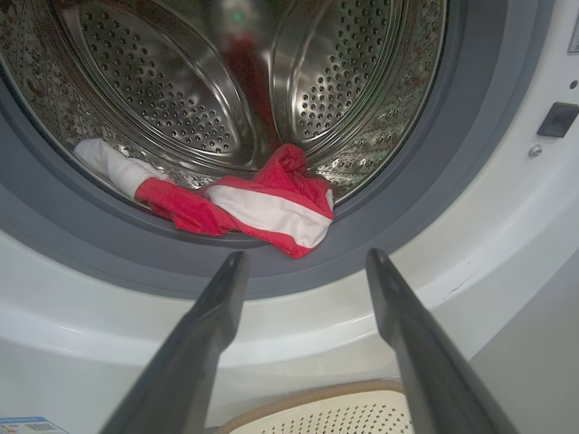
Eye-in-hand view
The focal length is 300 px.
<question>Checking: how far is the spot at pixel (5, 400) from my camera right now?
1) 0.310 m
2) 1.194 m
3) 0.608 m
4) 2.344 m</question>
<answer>1) 0.310 m</answer>
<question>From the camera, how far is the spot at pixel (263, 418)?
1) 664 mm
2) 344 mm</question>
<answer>2) 344 mm</answer>
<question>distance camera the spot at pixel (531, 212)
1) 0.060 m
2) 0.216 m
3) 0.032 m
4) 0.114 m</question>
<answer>2) 0.216 m</answer>
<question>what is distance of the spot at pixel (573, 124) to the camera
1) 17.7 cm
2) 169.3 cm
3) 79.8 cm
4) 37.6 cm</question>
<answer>1) 17.7 cm</answer>
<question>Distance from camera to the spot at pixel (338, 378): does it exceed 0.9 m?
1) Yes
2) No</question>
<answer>2) No</answer>
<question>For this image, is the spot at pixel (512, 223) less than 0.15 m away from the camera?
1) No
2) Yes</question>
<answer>1) No</answer>
